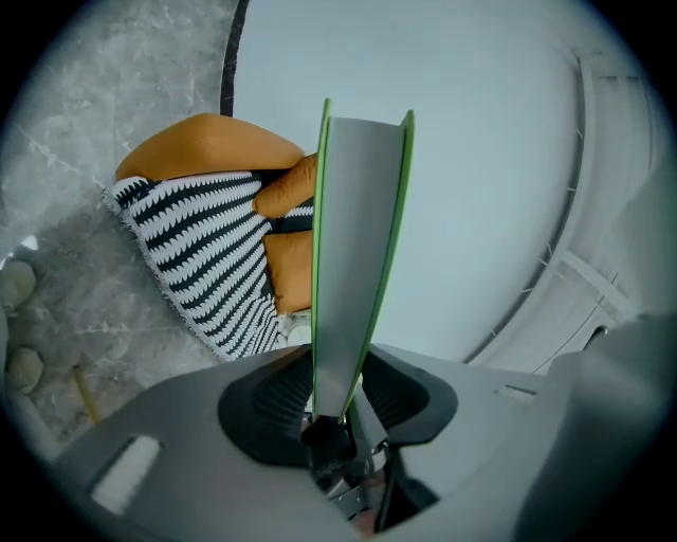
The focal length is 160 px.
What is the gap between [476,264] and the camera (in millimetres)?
991

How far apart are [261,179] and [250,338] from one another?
27.76 inches

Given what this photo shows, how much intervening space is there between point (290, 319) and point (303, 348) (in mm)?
925

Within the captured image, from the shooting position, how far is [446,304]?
1.204 meters

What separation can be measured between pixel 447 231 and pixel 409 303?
0.613 m

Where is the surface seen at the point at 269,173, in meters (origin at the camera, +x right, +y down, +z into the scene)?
(-0.304, -0.426, 0.612)

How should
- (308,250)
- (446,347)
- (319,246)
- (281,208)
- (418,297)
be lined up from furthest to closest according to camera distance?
(446,347) → (418,297) → (308,250) → (281,208) → (319,246)

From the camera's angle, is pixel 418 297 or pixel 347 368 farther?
pixel 418 297

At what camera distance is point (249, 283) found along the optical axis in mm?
586

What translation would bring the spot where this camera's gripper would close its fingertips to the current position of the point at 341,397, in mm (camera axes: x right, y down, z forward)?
(-5, 53, 1)

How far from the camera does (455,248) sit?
935mm

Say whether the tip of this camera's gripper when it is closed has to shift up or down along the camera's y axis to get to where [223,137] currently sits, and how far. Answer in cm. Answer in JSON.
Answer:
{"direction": "up", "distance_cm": 28.1}

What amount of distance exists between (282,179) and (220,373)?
2.223ft

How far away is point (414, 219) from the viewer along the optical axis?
0.851 meters

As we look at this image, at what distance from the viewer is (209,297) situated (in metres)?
0.398

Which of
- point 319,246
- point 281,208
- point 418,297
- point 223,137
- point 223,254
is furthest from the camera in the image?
point 418,297

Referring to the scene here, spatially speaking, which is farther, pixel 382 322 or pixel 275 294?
pixel 382 322

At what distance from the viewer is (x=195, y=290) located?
350mm

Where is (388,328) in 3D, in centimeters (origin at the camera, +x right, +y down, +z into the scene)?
(45.8, 53.7, 136.1)

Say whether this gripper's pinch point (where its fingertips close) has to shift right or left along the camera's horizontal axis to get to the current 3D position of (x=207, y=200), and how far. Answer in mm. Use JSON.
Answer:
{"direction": "left", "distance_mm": 359}

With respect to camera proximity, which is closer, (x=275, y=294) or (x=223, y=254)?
(x=223, y=254)

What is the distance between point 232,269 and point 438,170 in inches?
41.76

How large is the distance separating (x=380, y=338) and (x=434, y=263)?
0.875m

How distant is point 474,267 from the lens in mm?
1008

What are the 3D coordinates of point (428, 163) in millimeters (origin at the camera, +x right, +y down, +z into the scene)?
(475, -554, 680)

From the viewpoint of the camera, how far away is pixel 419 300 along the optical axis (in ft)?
3.854

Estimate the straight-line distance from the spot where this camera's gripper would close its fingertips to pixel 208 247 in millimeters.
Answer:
466
